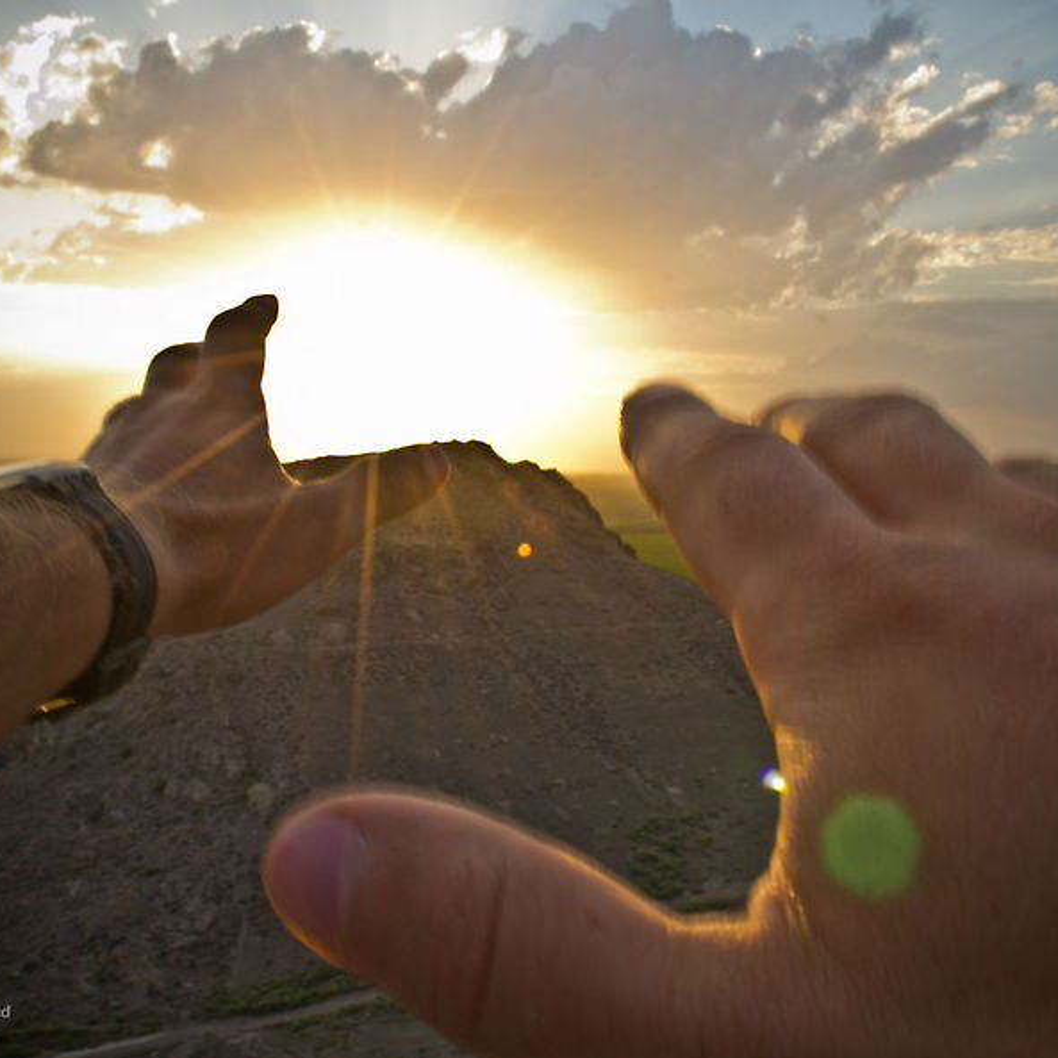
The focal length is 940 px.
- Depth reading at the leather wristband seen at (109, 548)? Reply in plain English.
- I'd estimate 23.3 cm.
